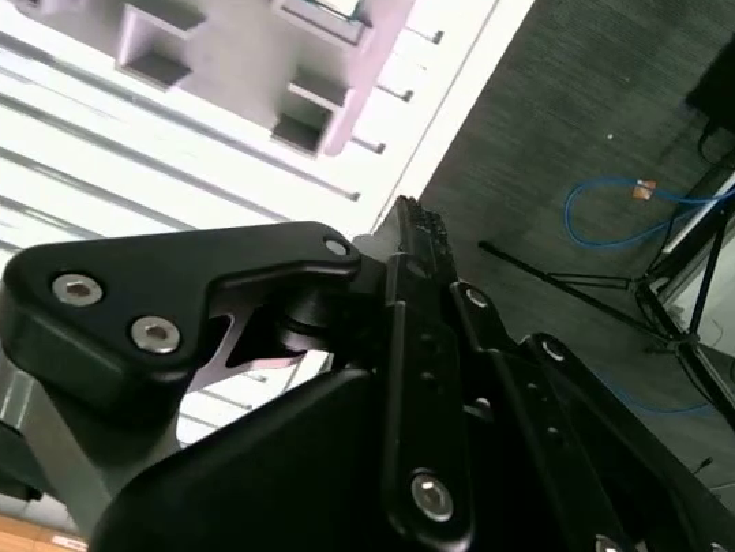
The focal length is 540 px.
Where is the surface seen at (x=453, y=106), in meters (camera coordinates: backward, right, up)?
(-0.350, 0.056, 0.111)

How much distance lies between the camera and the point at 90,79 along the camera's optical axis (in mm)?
348

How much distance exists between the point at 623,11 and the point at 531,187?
0.412 m

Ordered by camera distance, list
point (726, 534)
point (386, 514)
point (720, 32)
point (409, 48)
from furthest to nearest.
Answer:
point (720, 32) > point (409, 48) > point (726, 534) > point (386, 514)

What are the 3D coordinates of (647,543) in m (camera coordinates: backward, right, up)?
(-0.090, 0.047, -0.045)

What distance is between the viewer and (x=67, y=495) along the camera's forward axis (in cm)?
7.3

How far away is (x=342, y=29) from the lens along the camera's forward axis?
31.1 centimetres

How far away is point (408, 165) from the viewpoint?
37.4 centimetres

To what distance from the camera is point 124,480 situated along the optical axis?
0.067 meters

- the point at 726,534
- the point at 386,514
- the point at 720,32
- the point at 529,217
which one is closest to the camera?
the point at 386,514

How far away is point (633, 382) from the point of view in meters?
1.628

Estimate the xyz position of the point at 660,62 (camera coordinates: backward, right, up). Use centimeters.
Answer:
(-112.3, 62.2, 45.4)

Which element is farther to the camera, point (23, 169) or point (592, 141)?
point (592, 141)

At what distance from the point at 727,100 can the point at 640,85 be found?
0.179 metres

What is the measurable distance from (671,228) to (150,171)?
132.4cm

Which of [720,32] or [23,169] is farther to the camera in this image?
[720,32]

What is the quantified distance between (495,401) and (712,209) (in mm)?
1179

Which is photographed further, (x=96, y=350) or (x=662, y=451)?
(x=662, y=451)

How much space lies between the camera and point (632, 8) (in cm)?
106.8

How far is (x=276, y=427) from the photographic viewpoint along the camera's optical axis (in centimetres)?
7.3

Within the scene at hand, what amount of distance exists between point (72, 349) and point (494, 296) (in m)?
1.458

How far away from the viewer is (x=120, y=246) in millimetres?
87

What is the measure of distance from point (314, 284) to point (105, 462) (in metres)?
0.051
